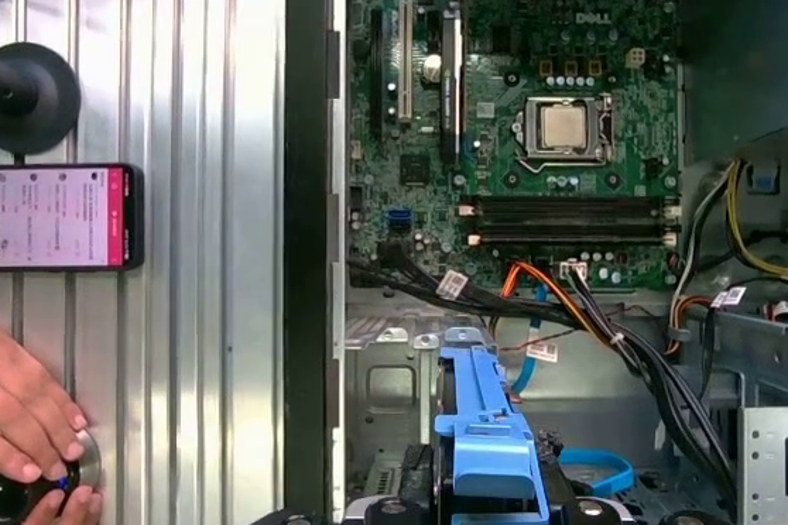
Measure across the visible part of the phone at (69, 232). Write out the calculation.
True size ≈ 7.8 cm
Edges: (69, 164), (69, 270)
Size in the image = 270 - 164 = 106 px
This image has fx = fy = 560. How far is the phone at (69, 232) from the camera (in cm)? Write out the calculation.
Distance from the camera = focal length * true size / size in the image = 560 * 7.8 / 106 = 41.2 cm
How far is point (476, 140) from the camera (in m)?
0.411
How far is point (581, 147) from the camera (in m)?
0.408
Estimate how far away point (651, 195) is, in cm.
41.2
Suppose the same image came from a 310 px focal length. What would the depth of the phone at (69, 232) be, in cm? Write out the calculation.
Distance from the camera = focal length * true size / size in the image = 310 * 7.8 / 106 = 22.8 cm
